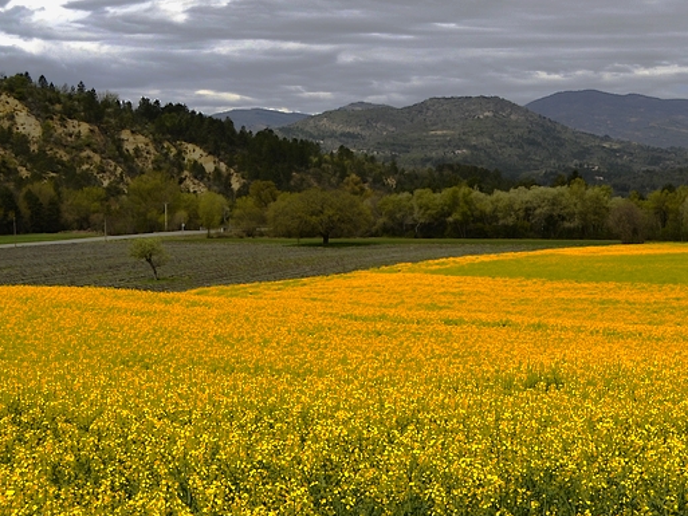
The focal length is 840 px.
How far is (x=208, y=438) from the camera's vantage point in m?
11.4

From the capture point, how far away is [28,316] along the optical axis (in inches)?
1080

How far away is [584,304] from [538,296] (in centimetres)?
408

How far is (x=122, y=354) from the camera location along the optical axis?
19.3 m

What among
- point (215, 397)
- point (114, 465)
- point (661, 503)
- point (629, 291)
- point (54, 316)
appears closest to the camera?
point (661, 503)

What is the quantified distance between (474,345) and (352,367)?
516 centimetres

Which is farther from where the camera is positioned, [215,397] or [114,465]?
[215,397]

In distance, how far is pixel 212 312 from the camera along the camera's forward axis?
30491mm

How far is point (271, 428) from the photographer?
12.3 metres

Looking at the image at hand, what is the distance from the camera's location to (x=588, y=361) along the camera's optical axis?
59.2 feet

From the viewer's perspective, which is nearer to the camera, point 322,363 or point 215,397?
point 215,397

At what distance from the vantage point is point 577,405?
13.1m

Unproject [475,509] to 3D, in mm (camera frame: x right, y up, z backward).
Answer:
(1392, -2632, -8721)

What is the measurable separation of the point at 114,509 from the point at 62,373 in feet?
27.0

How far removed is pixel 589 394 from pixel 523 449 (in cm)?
470

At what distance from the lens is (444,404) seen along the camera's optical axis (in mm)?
13457

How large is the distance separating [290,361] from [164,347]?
343 centimetres

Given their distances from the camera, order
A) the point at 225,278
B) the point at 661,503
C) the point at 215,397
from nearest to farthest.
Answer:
the point at 661,503 → the point at 215,397 → the point at 225,278

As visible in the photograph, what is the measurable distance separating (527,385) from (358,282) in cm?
3900

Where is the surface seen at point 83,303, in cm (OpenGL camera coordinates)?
(-950, -171, -3401)

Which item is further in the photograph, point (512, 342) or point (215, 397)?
point (512, 342)

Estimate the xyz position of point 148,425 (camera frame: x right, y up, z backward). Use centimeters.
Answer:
(-263, -234, -1248)

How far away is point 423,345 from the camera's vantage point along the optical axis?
831 inches
